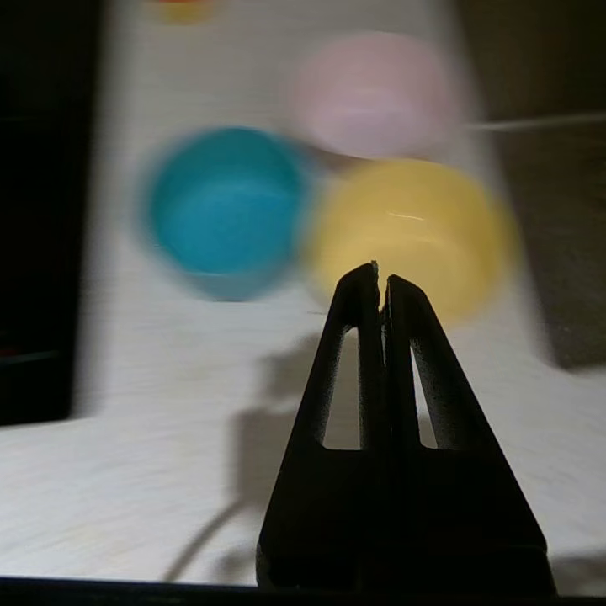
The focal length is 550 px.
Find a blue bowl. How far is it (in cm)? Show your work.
Position in the image: (221, 213)
Edge pixels: (174, 262), (294, 152)
Apparent size = sqrt((294 - 174)**2 + (262 - 152)**2) = 163 px
True size ~ 11.7 cm
Distance from the camera = focal length * true size / apparent size = 550 * 11.7 / 163 = 39.5 cm
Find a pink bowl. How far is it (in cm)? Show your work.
Position in the image: (374, 103)
Edge pixels: (289, 99), (452, 90)
Apparent size = sqrt((452 - 289)**2 + (99 - 90)**2) = 163 px
True size ~ 13.7 cm
Distance from the camera = focal length * true size / apparent size = 550 * 13.7 / 163 = 46.2 cm
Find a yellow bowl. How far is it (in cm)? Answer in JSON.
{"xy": [408, 215], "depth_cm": 40.6}
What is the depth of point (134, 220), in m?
0.417
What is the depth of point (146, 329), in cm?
37.7
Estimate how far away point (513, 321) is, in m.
0.366
